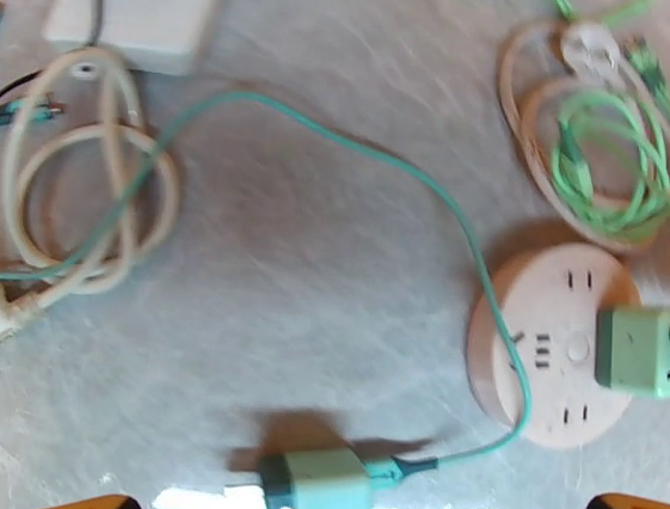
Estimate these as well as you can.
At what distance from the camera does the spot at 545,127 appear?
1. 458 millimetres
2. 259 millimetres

2. 259 millimetres

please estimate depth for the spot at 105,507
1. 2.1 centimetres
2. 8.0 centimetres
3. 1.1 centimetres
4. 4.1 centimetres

2. 8.0 centimetres

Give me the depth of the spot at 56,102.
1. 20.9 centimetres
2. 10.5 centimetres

1. 20.9 centimetres

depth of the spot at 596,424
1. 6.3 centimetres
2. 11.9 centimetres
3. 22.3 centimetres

3. 22.3 centimetres

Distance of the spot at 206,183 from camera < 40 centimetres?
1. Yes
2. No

1. Yes

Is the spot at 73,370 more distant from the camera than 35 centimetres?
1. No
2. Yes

1. No

